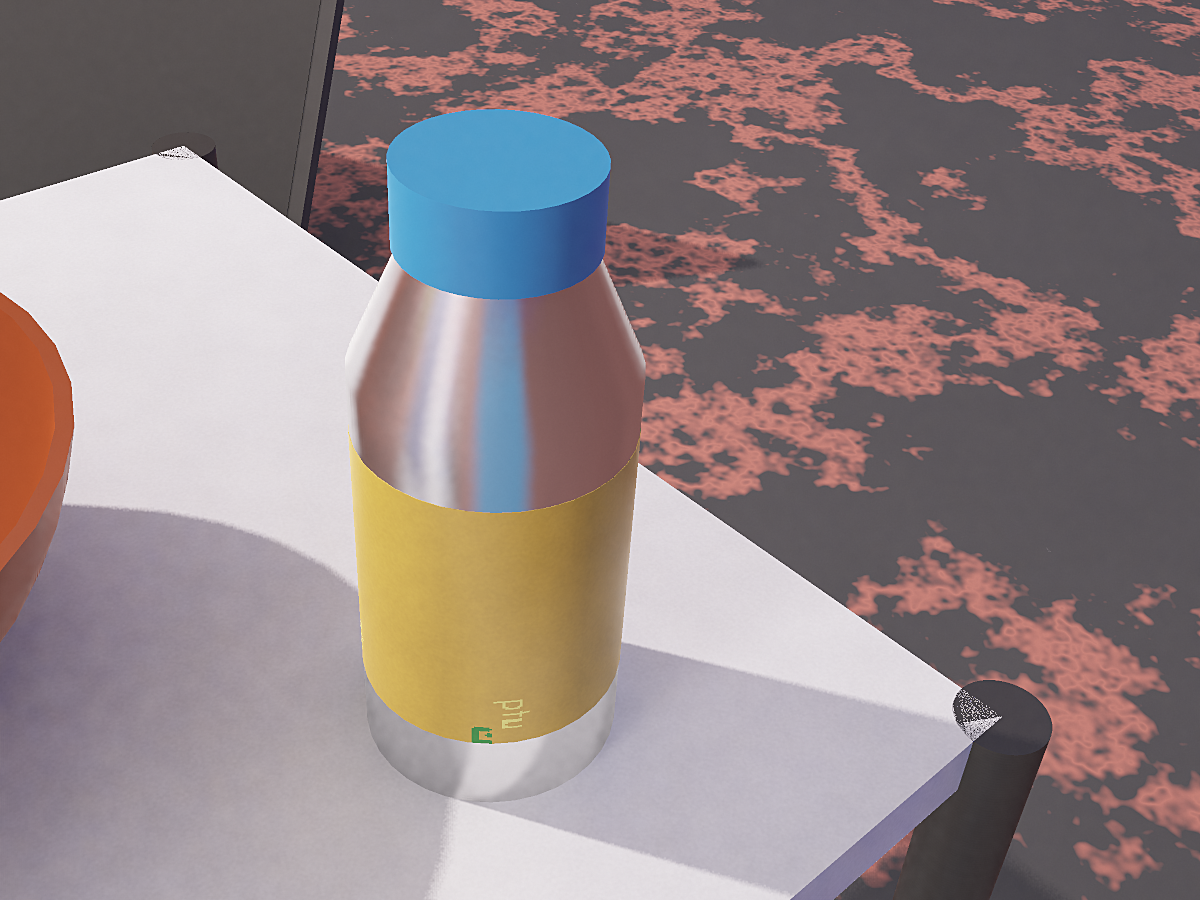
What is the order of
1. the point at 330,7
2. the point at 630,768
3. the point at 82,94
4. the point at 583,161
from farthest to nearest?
the point at 82,94 > the point at 330,7 > the point at 630,768 > the point at 583,161

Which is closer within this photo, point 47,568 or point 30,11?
point 47,568

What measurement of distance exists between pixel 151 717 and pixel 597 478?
0.328ft

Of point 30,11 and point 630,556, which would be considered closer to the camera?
point 630,556

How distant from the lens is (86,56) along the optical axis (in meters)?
0.79

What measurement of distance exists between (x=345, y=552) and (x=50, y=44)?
61.7 cm

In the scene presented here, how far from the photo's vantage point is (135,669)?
0.26m

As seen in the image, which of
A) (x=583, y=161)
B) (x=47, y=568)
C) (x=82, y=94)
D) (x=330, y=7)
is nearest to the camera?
(x=583, y=161)

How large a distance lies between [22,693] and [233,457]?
0.239 ft

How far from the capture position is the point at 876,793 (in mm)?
246

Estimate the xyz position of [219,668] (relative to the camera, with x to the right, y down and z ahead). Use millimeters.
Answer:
(-69, 40, 260)

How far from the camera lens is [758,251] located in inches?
34.43

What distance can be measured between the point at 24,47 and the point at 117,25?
63 millimetres

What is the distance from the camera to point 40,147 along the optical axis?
806 millimetres

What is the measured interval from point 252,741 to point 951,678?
0.41 meters

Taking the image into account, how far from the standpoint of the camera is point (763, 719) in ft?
0.85

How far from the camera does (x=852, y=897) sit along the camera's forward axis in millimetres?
513

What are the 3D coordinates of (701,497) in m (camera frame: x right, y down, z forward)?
(0.049, 0.023, 0.685)

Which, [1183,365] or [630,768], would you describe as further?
[1183,365]

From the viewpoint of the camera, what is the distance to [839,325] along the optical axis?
81.3 centimetres

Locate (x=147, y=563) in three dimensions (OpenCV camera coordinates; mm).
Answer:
(-89, 22, 281)

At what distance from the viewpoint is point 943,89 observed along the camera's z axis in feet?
3.56

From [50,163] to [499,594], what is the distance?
68.9 cm
